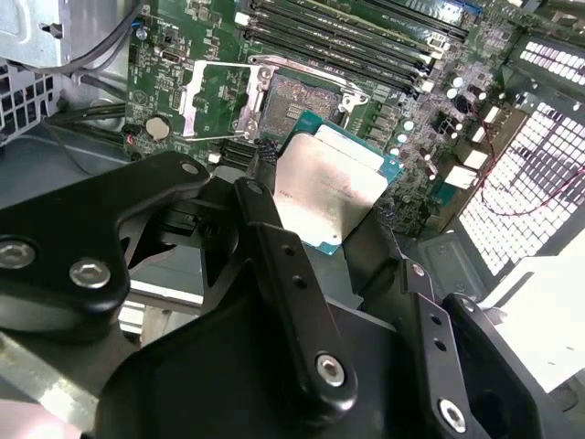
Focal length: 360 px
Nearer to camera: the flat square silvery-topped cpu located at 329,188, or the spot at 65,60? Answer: The flat square silvery-topped cpu located at 329,188.
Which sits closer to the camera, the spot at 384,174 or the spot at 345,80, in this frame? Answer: The spot at 384,174.
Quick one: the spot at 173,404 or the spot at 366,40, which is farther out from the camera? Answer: The spot at 366,40.
